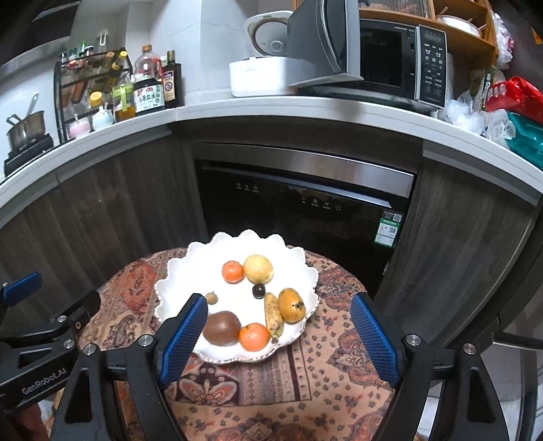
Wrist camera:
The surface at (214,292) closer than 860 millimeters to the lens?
yes
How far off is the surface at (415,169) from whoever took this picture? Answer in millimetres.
344 millimeters
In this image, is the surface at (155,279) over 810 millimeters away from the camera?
no
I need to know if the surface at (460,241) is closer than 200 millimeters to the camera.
no
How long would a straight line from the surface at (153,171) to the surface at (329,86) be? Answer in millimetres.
582 millimeters
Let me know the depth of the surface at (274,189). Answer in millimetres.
542 millimeters
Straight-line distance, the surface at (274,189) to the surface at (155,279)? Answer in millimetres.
362 millimeters
